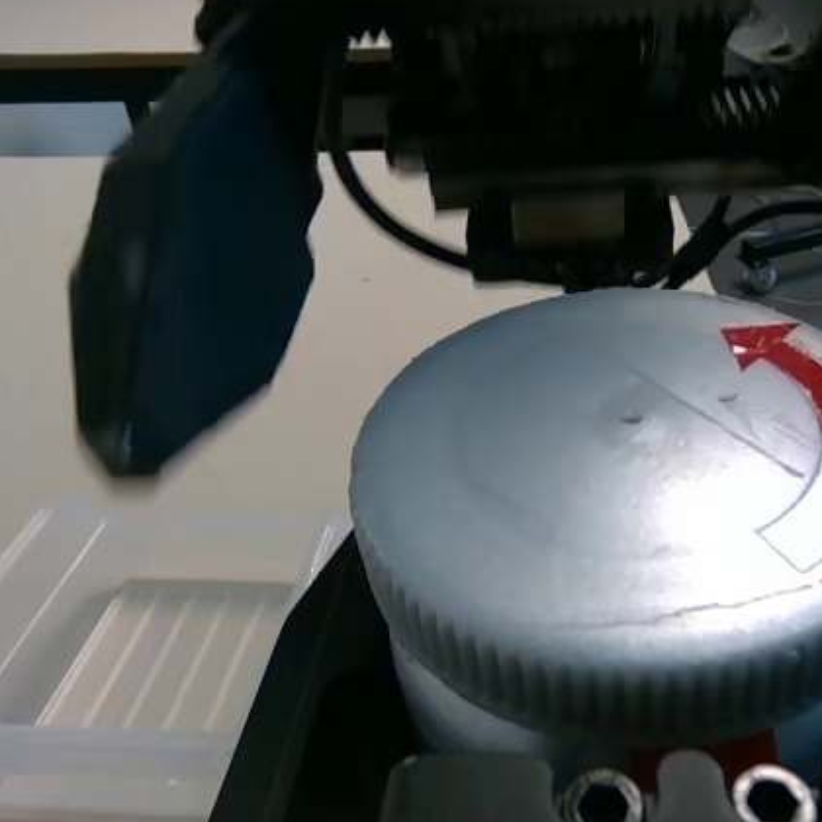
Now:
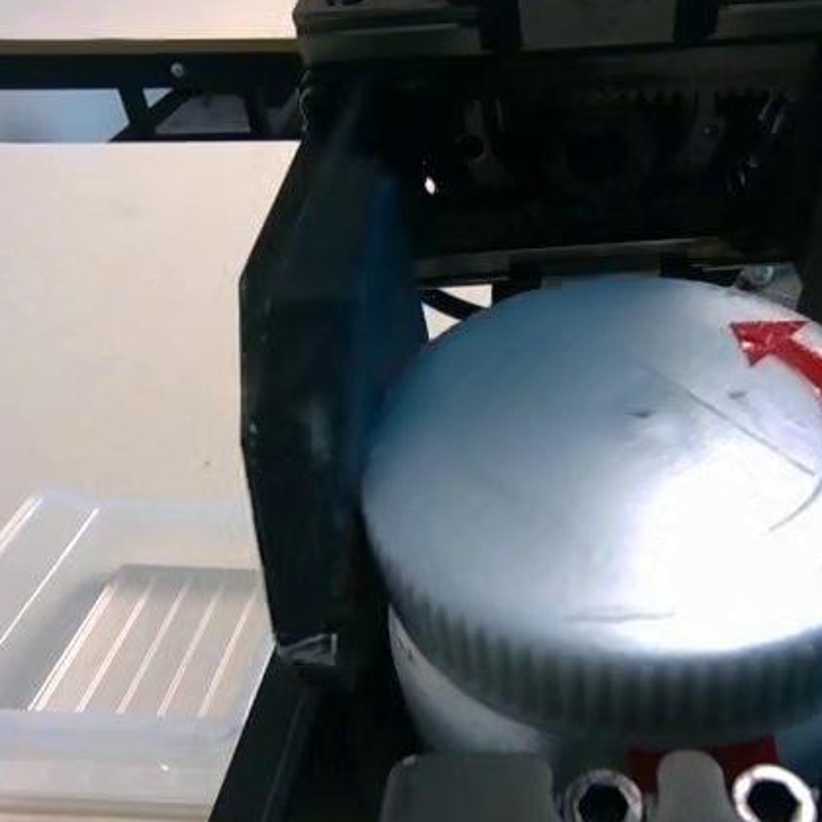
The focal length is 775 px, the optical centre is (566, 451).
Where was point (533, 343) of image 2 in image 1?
moved
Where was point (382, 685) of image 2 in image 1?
on the gripper
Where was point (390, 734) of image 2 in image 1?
on the gripper
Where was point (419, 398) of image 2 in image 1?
moved
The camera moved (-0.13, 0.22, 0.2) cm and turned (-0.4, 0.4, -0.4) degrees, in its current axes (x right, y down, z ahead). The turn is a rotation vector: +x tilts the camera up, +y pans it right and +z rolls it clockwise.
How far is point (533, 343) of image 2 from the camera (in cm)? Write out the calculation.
Same point in image 1: it moved, so can't triangulate
Estimated depth ≈ 10.1 cm
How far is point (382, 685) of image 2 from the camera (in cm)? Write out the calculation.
Same point in image 1: it moves with the camera, so can't triangulate
Estimated depth ≈ 9.1 cm
